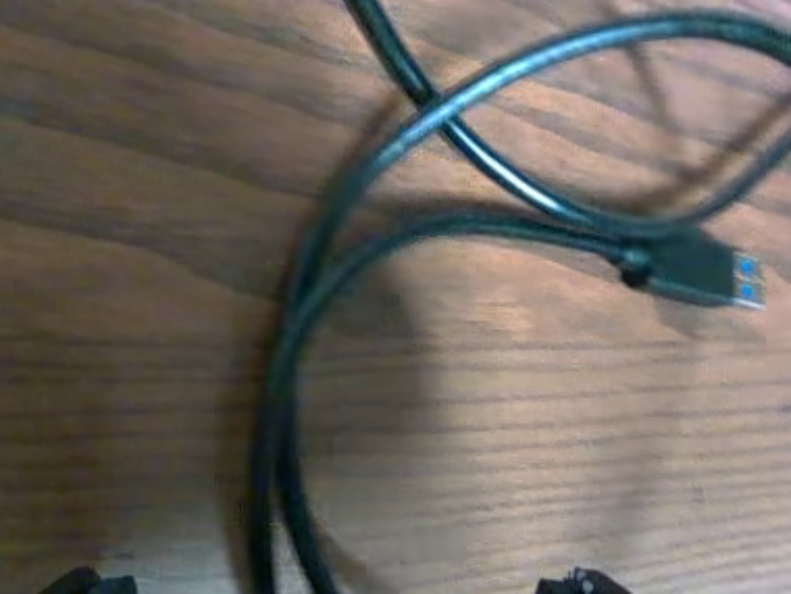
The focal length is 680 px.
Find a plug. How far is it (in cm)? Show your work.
Position in the image: (687, 267)
Edge pixels: (692, 302), (695, 230)
Span in pixels = √((695 - 692)² + (302 - 230)²) = 72 px
Actual span ≈ 1.7 cm
Depth = focal length · actual span / span in pixels = 680 · 1.7 / 72 = 16.1 cm
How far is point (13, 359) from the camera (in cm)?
9.9
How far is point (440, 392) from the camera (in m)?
0.130
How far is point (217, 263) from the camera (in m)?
0.112
